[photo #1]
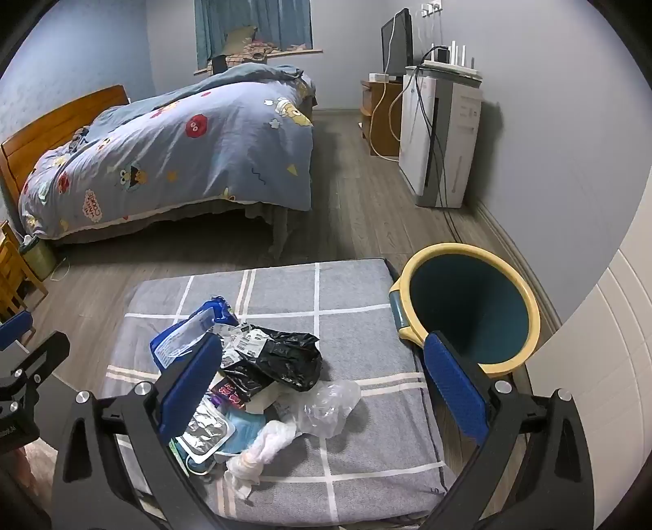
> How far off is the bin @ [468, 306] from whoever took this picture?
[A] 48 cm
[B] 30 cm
[A] 48 cm
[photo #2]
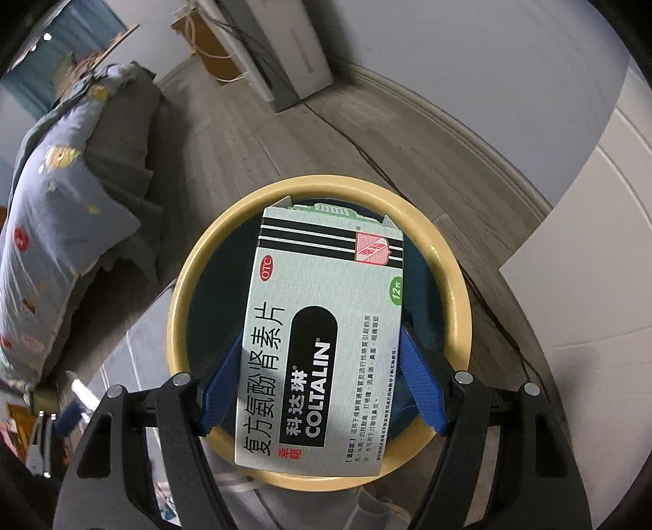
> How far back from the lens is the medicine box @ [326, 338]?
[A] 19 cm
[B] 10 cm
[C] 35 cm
[B] 10 cm
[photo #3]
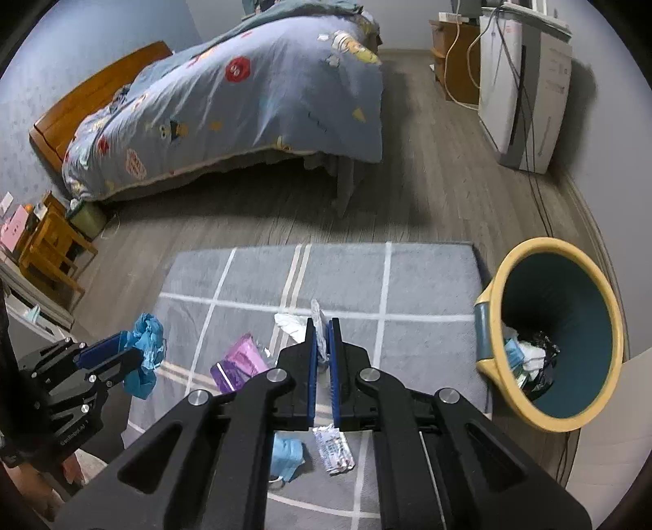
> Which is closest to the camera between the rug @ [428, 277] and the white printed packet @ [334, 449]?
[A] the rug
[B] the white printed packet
[B] the white printed packet
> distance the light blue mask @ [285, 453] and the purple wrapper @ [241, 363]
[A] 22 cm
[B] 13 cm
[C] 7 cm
[B] 13 cm
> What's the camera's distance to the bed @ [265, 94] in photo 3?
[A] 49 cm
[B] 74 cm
[A] 49 cm
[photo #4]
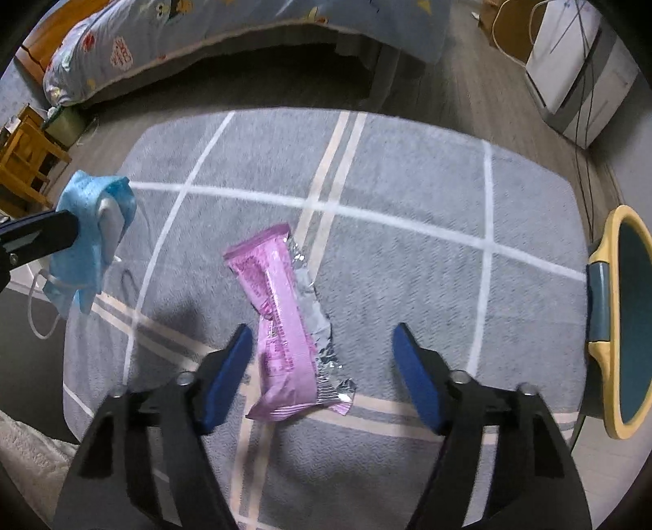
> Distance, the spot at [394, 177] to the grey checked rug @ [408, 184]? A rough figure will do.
1 cm
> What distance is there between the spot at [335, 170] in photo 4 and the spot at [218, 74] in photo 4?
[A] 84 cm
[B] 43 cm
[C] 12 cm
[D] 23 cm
[A] 84 cm
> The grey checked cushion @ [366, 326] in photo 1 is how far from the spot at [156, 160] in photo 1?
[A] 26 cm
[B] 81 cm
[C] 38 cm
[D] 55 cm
[B] 81 cm
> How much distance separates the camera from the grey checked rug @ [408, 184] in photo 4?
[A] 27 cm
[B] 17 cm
[B] 17 cm
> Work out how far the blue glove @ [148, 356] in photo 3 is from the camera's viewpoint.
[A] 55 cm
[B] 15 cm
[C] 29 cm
[B] 15 cm
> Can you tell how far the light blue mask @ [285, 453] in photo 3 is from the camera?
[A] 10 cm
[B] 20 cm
[B] 20 cm
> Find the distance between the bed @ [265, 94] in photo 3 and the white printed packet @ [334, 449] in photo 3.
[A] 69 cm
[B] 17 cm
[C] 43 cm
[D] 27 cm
[A] 69 cm
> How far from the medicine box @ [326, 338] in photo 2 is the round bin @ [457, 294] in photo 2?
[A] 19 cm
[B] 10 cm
[B] 10 cm
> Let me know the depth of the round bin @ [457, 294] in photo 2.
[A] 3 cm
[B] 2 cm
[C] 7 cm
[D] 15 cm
[D] 15 cm
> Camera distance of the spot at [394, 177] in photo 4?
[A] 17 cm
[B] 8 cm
[A] 17 cm
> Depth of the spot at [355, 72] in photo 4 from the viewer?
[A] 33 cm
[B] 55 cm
[B] 55 cm
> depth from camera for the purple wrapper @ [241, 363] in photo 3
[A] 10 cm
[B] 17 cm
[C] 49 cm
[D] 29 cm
[D] 29 cm
